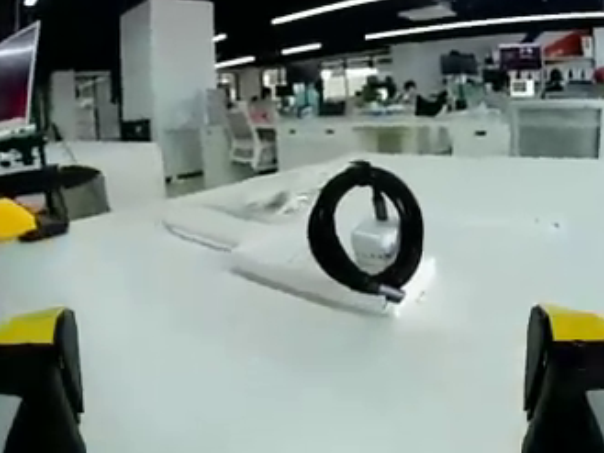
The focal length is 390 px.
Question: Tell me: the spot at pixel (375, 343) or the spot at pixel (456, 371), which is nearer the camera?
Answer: spot at pixel (456, 371)

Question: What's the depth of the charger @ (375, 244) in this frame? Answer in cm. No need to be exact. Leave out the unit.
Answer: 31

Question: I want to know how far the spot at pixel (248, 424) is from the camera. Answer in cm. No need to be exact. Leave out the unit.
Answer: 22

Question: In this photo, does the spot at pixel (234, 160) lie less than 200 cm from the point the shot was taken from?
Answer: no

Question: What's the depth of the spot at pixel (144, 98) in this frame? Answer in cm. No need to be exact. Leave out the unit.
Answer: 444

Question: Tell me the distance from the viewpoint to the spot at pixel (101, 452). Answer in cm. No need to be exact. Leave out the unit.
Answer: 18

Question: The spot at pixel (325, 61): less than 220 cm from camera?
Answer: no

